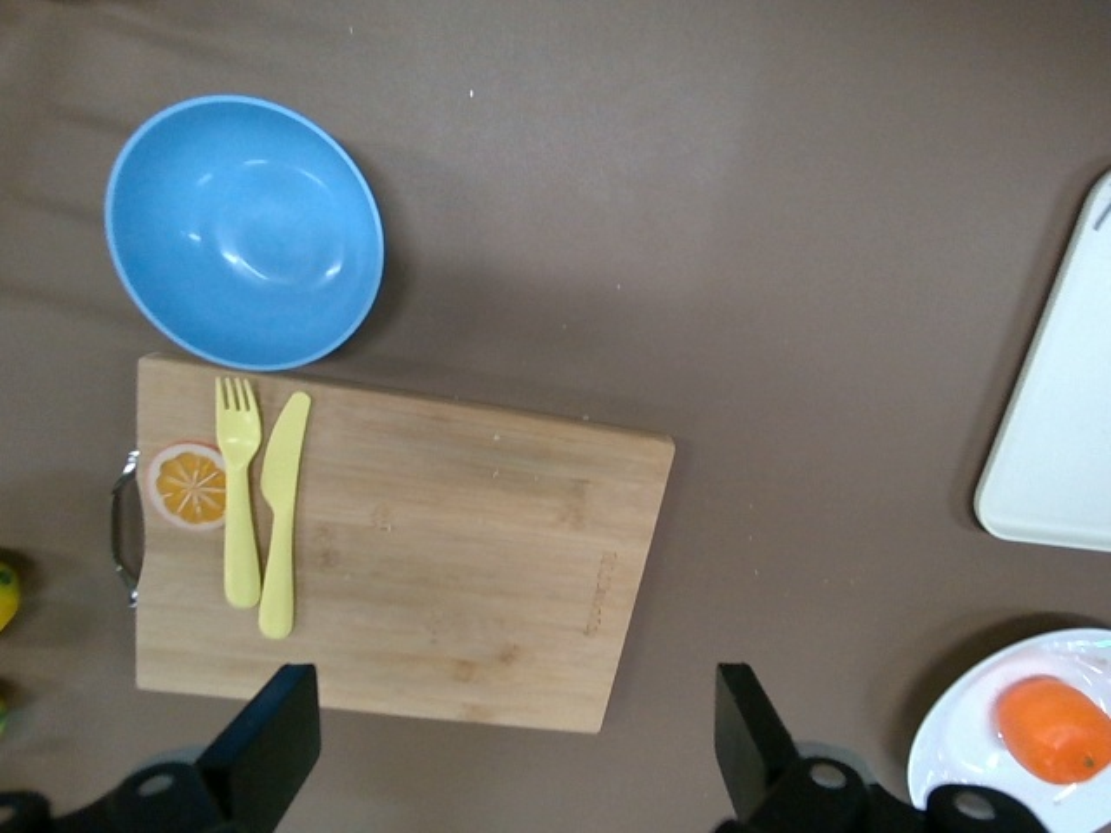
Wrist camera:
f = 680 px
**What width must the gripper clear to close on the orange located at 186,486?**
0.047 metres

**What's the depth to the orange located at 186,486?**
0.411 metres

**distance from the white plate located at 959,747 to the cutting board located at 473,538?**
0.447 metres

